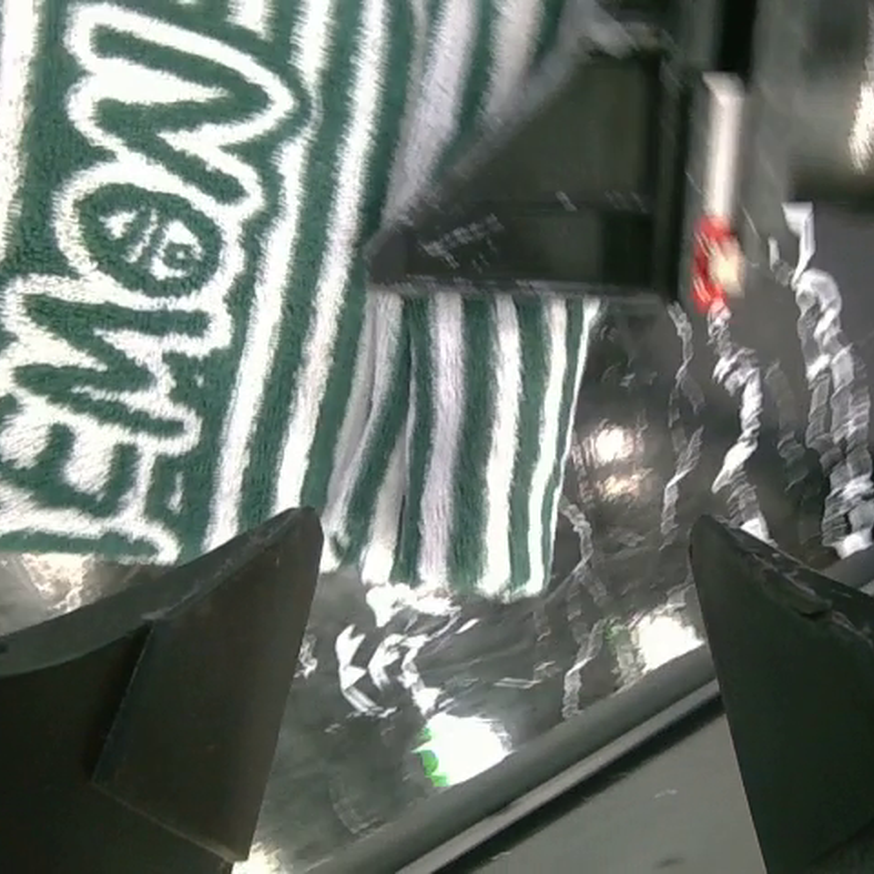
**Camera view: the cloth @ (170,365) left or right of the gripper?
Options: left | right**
left

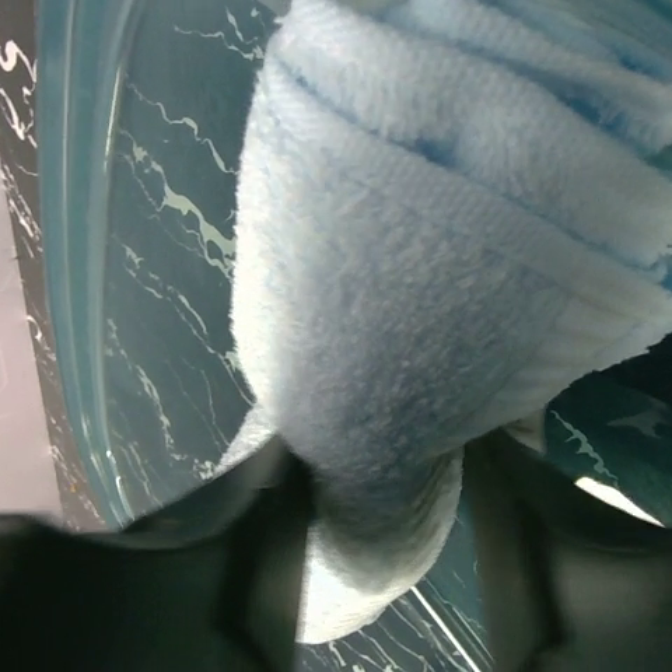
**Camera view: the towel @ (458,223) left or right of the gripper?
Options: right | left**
right

